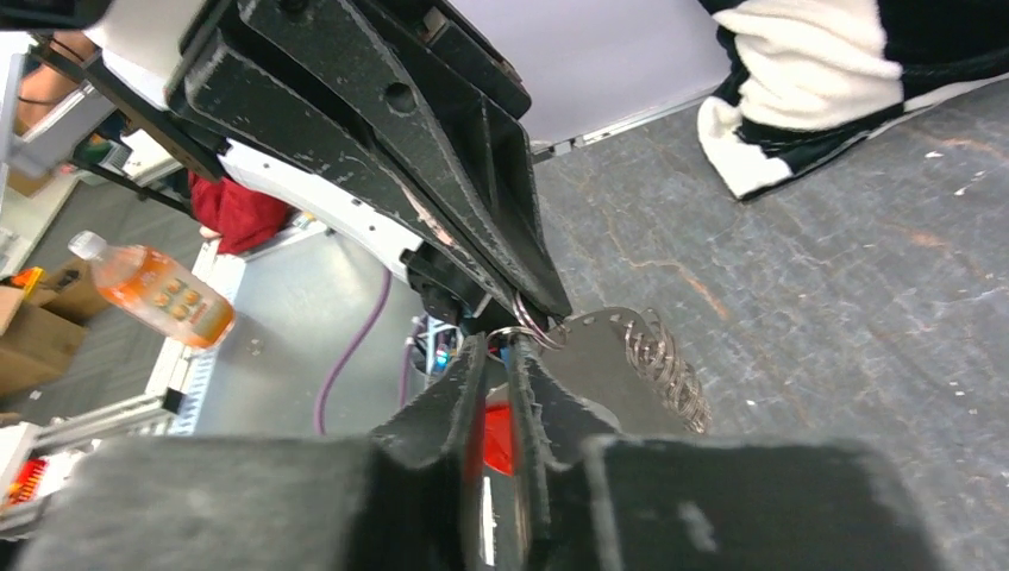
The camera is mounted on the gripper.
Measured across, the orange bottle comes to 8 cm.
